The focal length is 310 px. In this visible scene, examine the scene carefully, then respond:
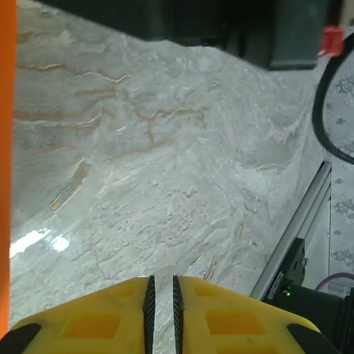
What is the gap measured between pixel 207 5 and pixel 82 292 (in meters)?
0.120

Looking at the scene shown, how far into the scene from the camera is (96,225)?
136 millimetres

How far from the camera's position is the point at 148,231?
16.7 cm

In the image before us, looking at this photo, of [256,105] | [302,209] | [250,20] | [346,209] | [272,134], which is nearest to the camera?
[250,20]

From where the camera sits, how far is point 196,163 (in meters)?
0.199

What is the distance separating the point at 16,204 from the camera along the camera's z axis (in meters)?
0.105

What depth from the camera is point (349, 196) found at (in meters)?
0.591

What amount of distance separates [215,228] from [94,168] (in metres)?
0.125

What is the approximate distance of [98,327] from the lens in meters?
0.068

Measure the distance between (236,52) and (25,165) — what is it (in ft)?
0.262

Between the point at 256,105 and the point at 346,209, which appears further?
the point at 346,209

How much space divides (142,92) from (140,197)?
0.171ft

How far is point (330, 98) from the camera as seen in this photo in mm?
532

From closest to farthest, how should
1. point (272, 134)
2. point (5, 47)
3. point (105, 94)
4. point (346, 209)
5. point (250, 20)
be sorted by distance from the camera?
point (250, 20) → point (5, 47) → point (105, 94) → point (272, 134) → point (346, 209)

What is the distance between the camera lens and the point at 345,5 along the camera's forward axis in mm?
50

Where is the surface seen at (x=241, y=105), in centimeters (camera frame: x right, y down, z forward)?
(5.0, -5.6, 24.6)

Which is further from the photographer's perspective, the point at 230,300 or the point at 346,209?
the point at 346,209

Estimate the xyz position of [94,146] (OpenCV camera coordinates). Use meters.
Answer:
(-0.035, -0.013, 0.130)

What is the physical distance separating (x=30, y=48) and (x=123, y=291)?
8.6cm

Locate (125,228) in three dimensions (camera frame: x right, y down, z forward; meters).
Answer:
(-0.025, 0.025, 0.151)

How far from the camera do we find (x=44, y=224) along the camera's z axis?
0.115 meters

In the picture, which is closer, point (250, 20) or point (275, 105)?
point (250, 20)

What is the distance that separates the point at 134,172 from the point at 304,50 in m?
0.111
